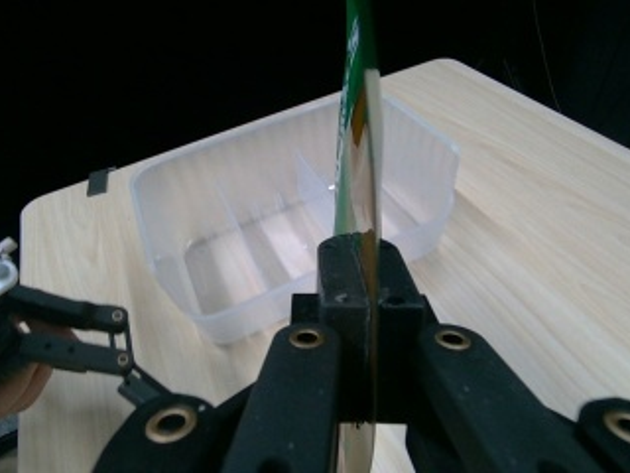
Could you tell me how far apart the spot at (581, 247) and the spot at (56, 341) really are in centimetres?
Roughly 38.7 centimetres.

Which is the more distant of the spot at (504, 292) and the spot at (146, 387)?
The spot at (504, 292).

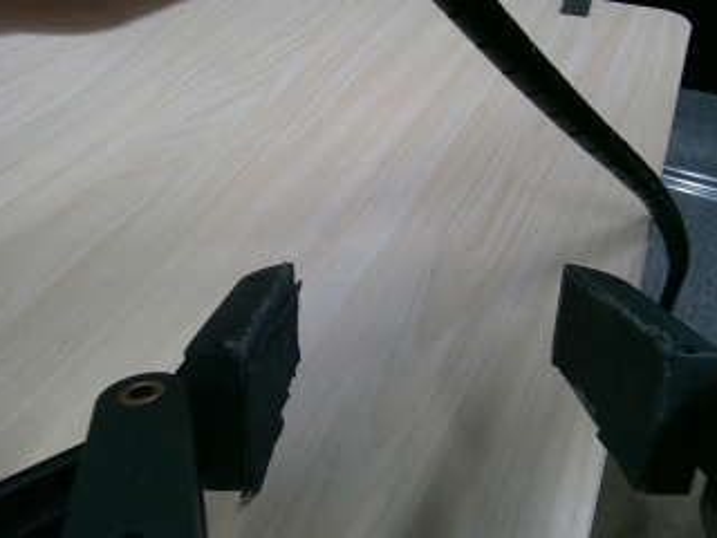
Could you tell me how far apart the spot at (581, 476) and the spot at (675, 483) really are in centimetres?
Roughly 8.2 centimetres.

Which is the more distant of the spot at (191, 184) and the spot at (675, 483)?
The spot at (191, 184).

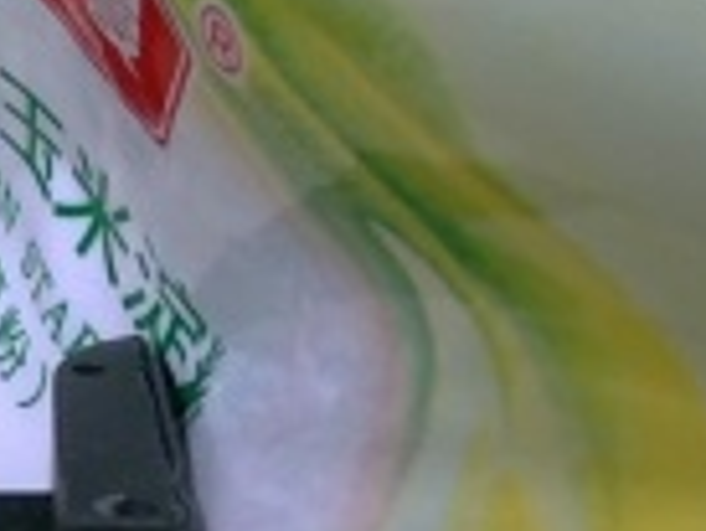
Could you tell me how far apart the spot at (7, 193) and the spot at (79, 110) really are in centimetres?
Roughly 2.1 centimetres.

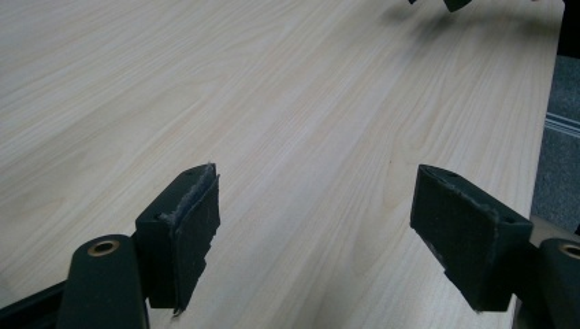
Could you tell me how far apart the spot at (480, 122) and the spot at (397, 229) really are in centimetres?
Roughly 11.2 centimetres.

